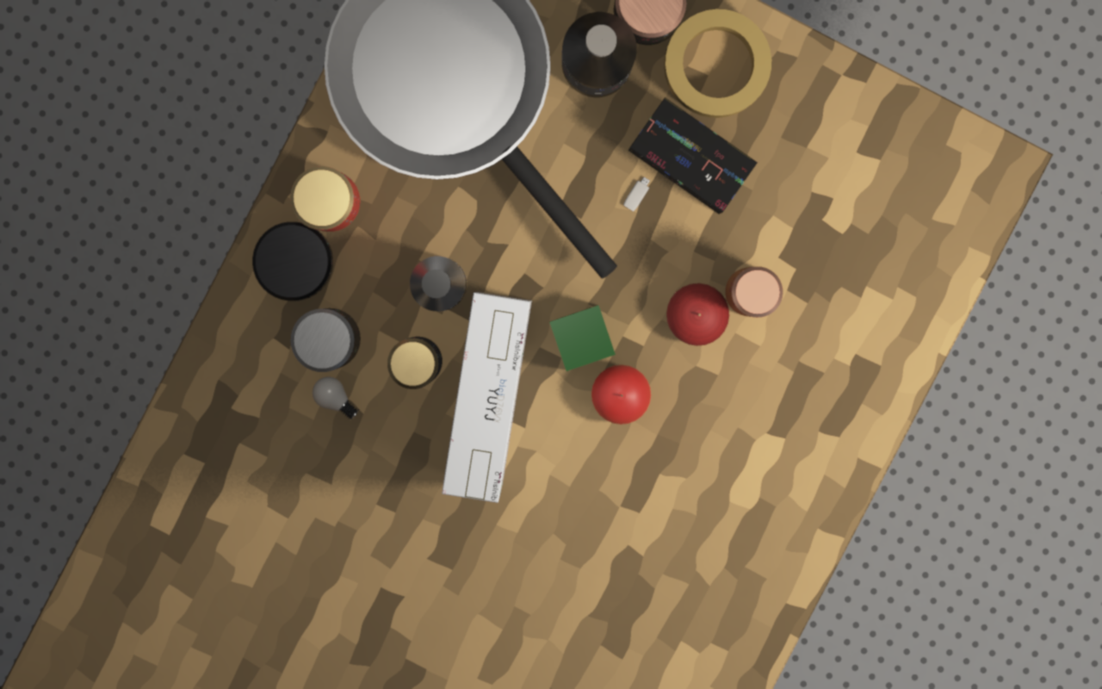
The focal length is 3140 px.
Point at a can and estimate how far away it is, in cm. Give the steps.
Position in the image: (292, 261)
Opposite edges: (252, 261), (332, 261)
Size in pixels = 332 − 252 = 80 px
Actual size ≈ 8.5 cm
Distance from the camera = focal length × actual size / size in pixels = 3140 × 8.5 / 80 = 333.6 cm
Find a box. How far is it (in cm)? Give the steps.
Position in the image: (486, 397)
Opposite edges: (470, 498), (502, 296)
Size in pixels = √((502 − 470)² + (498 − 296)²) = 205 px
Actual size ≈ 20.1 cm
Distance from the camera = focal length × actual size / size in pixels = 3140 × 20.1 / 205 = 307.9 cm
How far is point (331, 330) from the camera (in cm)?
326.6
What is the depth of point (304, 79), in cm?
414.9
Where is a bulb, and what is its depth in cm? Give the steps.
Position in the image: (332, 396)
Opposite edges: (317, 381), (352, 417)
Size in pixels = √((352 − 317)² + (417 − 381)²) = 50 px
Actual size ≈ 5.4 cm
Distance from the camera = focal length × actual size / size in pixels = 3140 × 5.4 / 50 = 339.1 cm
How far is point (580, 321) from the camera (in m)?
3.333
